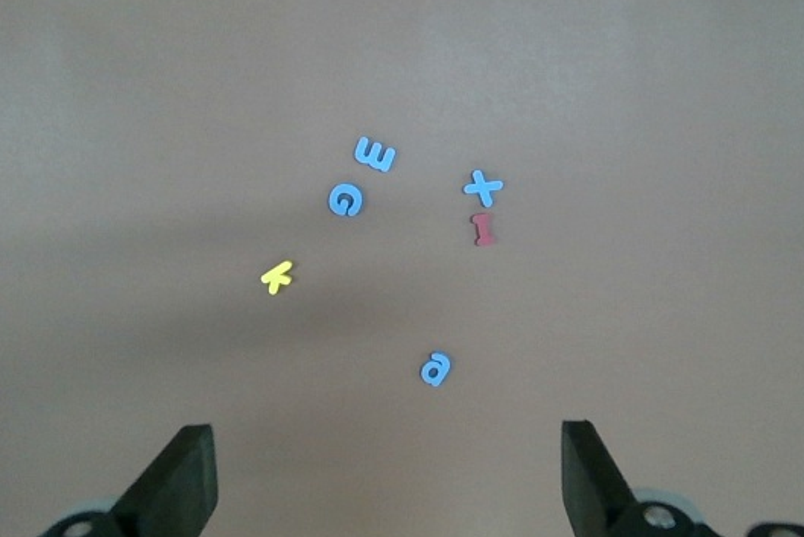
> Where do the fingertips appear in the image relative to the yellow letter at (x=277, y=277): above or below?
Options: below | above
below
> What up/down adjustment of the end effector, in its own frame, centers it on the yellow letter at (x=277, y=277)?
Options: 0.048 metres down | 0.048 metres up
0.048 metres down
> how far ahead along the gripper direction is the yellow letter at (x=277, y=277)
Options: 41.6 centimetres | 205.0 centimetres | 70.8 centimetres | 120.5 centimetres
41.6 centimetres
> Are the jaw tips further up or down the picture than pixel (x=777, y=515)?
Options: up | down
up
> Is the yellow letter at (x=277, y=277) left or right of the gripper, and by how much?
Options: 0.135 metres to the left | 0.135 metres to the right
0.135 metres to the left
